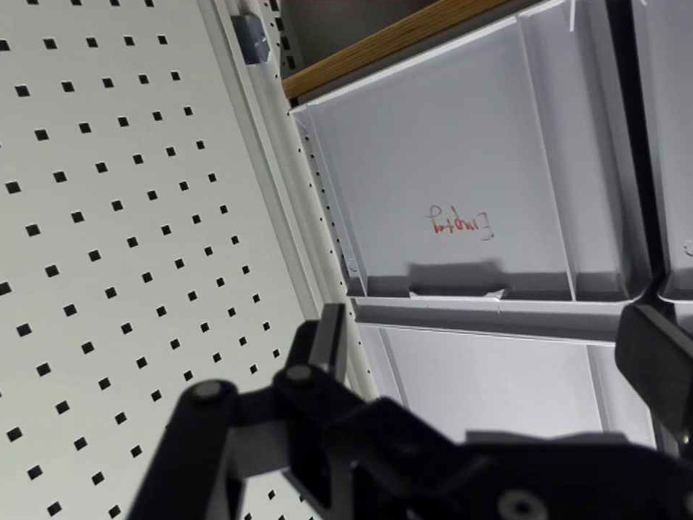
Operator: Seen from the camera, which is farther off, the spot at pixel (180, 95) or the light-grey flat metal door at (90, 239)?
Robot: spot at pixel (180, 95)
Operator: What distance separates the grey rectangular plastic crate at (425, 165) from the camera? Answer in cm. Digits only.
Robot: 53.8
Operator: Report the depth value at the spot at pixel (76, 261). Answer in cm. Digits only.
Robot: 47.4
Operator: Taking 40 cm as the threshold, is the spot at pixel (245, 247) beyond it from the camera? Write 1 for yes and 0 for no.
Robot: 1
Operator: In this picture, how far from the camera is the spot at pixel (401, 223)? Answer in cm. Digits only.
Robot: 59.6
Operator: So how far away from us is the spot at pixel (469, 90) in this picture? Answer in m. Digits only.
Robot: 0.467
